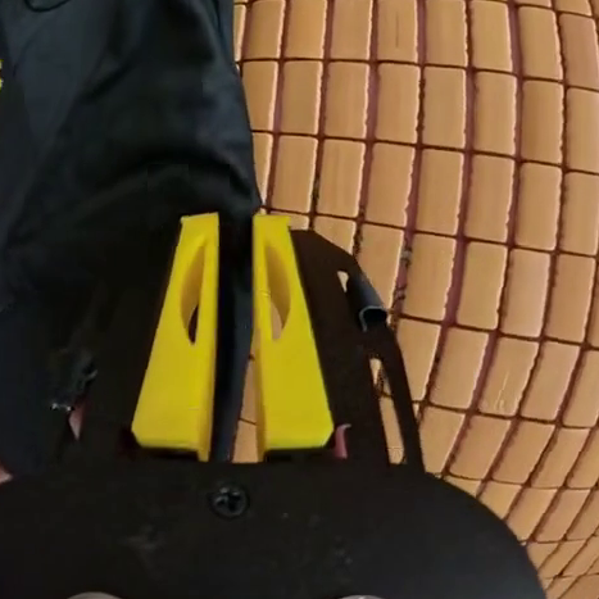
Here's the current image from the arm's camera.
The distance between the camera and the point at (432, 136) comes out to 15.1 centimeters.
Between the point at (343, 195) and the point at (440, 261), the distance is 5.6 centimeters.
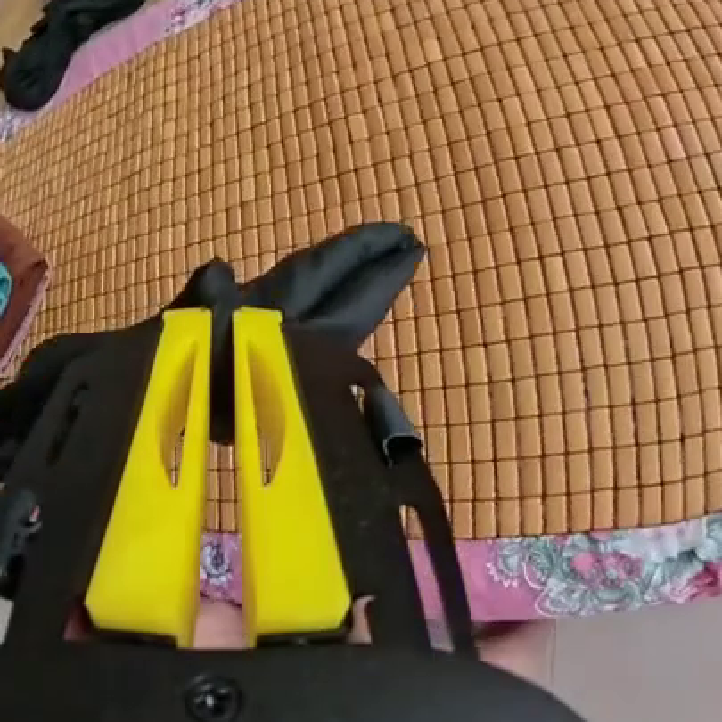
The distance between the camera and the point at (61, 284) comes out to 77.5 centimeters.
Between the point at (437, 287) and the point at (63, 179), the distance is 75.6 centimeters.
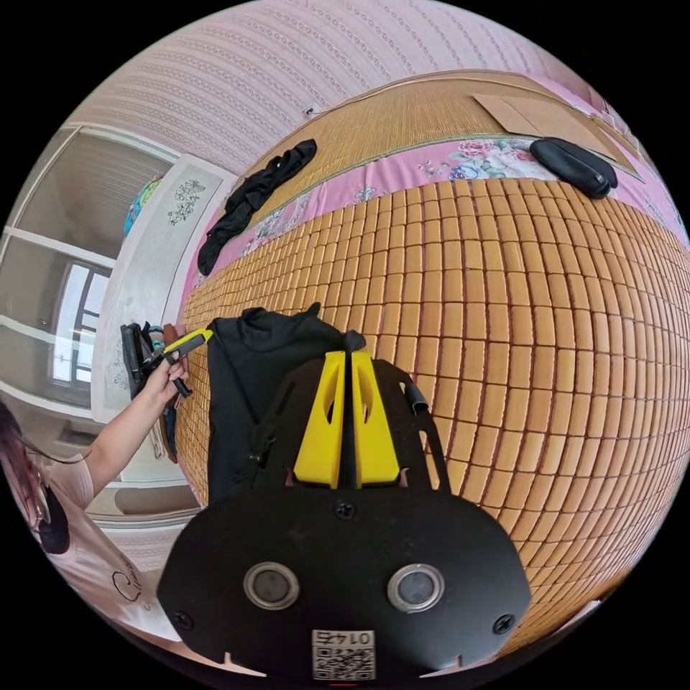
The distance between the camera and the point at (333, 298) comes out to 28.6 centimeters.
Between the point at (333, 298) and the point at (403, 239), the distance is 12.8 centimeters.
